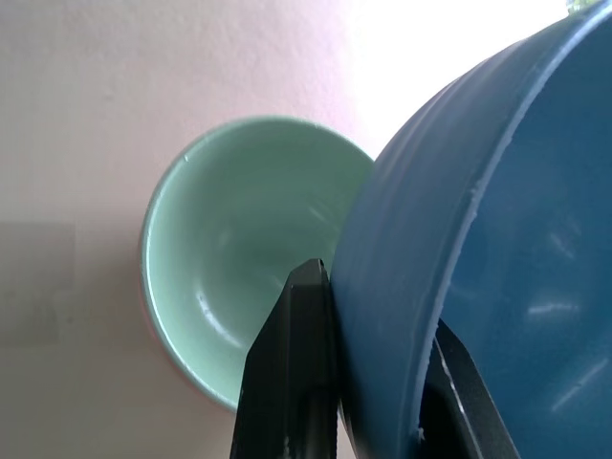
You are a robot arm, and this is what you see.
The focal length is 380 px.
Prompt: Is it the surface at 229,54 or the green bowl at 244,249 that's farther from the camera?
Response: surface at 229,54

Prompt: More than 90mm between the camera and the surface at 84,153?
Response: yes

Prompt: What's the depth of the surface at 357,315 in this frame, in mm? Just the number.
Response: 64

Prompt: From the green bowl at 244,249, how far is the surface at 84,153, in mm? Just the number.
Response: 91

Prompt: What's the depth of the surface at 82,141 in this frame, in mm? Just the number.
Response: 183

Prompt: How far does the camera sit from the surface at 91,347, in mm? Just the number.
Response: 161

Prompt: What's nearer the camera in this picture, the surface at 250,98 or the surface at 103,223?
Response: surface at 103,223

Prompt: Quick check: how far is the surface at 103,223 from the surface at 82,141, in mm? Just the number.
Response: 43

